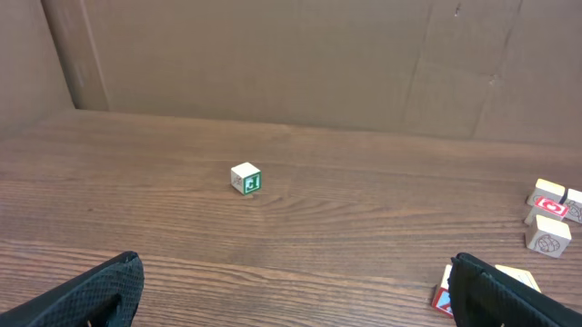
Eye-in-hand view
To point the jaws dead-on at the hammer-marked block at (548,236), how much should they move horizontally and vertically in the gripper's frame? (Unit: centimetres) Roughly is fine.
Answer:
Move the gripper 28 cm to the right and 14 cm down.
